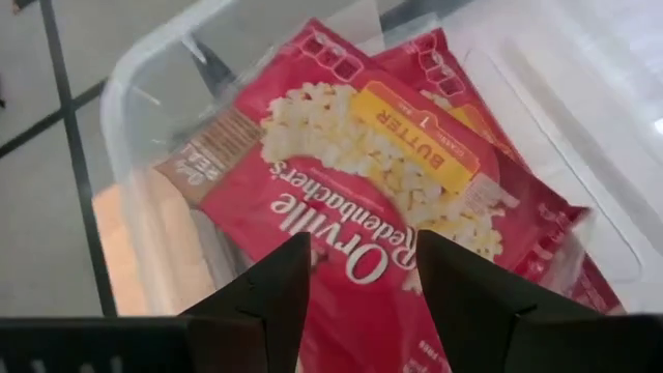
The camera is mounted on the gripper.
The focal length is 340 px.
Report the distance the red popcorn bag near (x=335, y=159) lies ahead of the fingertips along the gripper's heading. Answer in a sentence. In the gripper's forward direction, the gap from the tips to the red popcorn bag near (x=335, y=159) measures 5.5cm.
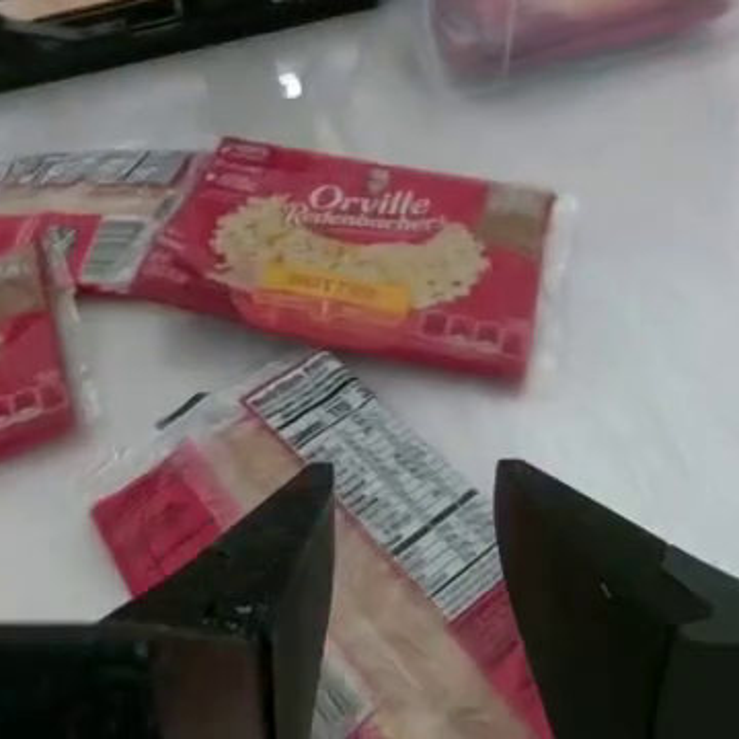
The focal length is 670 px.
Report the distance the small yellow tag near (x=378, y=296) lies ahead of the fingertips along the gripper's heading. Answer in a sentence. In the gripper's forward direction, the gap from the tips to the small yellow tag near (x=378, y=296) measures 15.1cm.
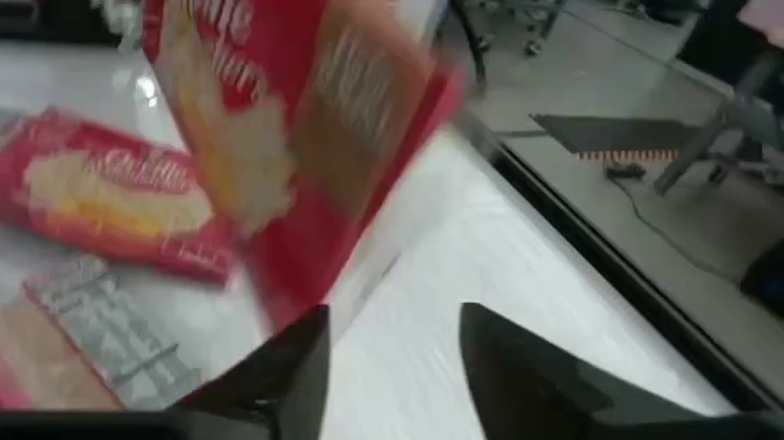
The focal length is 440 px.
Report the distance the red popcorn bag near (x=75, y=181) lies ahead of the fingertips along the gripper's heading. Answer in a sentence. In the gripper's forward direction, the gap from the tips to the red popcorn bag near (x=75, y=181) measures 16.6cm.
